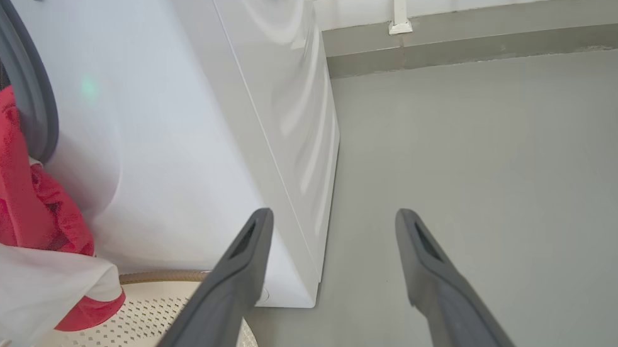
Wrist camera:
Using depth, how far is the spot at (387, 297) from the spot at (325, 0)?
=> ~884 mm.
Using depth, how far is the spot at (589, 189) from the spot at (265, 58)?
=> ~560 mm.
Using depth, how far is the spot at (44, 244) from the spot at (180, 67)?
=> ~245 mm.
Which of the spot at (265, 58) and the spot at (180, 67) is the camera farther from?
=> The spot at (265, 58).
Estimate how far from the lens the spot at (589, 189) is.
=> ~482 mm.
am i right that the spot at (44, 244) is further from camera than the spot at (387, 297)
Answer yes or no.
=> No.
